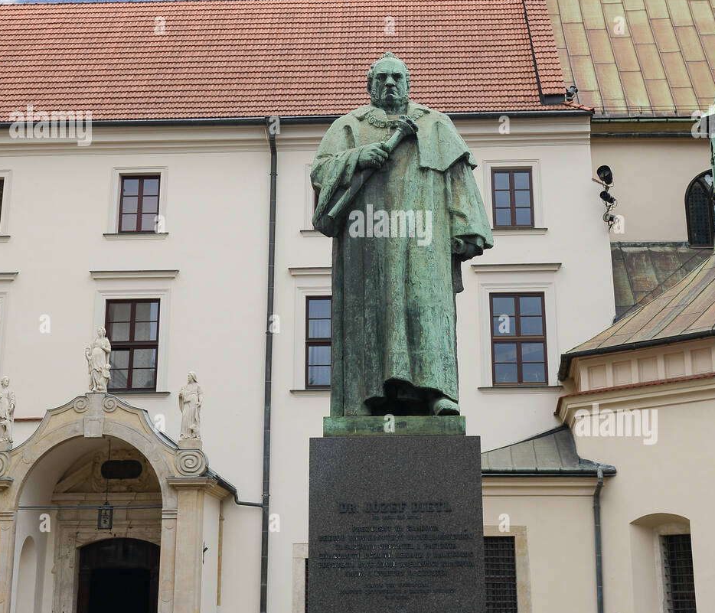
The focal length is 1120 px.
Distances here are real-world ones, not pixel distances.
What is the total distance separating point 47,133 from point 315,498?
55.8 ft

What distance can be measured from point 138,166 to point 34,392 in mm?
4759

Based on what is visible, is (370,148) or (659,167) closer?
(370,148)

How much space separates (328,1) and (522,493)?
1300 centimetres

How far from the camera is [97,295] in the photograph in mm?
21129

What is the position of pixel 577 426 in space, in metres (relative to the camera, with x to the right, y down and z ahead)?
(3.69, 2.01, 18.79)

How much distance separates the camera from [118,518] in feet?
66.0

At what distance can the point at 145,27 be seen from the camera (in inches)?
986

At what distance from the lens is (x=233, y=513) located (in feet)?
64.2

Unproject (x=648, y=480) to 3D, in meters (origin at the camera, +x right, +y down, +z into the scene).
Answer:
(4.58, 2.73, 17.62)

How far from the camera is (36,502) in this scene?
1941 cm

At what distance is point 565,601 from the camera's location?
1777cm

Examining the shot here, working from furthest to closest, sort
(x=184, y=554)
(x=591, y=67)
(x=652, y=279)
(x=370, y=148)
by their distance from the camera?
(x=591, y=67) > (x=652, y=279) > (x=184, y=554) > (x=370, y=148)

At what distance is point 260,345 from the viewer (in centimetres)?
2051

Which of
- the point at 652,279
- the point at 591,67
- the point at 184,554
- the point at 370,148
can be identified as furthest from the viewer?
the point at 591,67

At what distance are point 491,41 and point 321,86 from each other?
3910 mm

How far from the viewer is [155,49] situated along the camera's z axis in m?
24.3

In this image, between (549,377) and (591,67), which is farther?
(591,67)

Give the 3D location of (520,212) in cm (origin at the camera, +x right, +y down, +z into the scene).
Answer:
(311, -180, 2132)

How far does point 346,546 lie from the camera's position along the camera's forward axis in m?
6.63

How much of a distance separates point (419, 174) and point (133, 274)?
14462 millimetres

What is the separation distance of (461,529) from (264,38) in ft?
63.9

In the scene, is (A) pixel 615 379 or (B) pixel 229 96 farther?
(B) pixel 229 96
